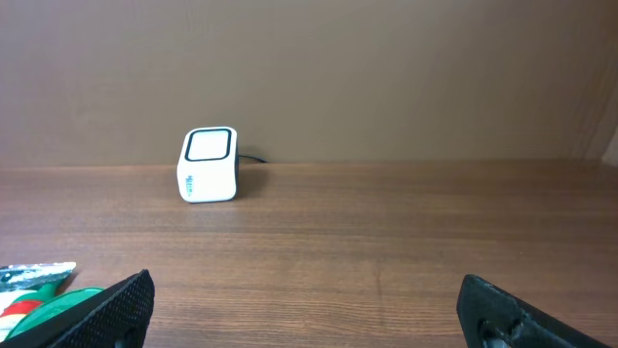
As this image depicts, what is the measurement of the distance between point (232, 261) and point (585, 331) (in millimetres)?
355

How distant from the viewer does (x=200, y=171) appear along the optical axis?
48.5 cm

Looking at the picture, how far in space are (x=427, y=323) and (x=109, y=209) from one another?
0.48m

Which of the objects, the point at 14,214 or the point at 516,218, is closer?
the point at 516,218

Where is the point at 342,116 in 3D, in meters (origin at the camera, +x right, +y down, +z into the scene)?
(0.063, -0.108, 0.595)

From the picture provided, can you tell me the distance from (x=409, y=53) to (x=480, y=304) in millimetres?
533

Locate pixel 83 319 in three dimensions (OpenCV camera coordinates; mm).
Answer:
(-48, 31, 66)

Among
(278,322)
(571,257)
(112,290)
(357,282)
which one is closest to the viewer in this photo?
(112,290)

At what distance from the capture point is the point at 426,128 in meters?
0.60

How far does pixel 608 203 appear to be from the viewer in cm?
47.6

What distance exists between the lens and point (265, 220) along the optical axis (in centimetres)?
45.7

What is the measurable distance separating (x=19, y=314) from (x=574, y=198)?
700mm

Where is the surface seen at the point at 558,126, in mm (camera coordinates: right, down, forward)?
(465, -89, 589)

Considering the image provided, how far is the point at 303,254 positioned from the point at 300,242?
1.04 inches

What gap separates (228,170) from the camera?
0.49 meters

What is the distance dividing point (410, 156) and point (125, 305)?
605 millimetres

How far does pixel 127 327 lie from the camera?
81 millimetres

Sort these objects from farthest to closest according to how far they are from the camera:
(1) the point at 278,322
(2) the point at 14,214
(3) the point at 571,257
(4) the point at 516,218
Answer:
(2) the point at 14,214
(4) the point at 516,218
(3) the point at 571,257
(1) the point at 278,322

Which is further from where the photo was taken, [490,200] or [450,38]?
[450,38]

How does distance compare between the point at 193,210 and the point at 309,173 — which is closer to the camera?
the point at 193,210

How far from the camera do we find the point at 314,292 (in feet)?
1.09

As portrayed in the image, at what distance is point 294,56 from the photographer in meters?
0.55

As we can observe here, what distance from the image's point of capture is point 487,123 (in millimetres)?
591
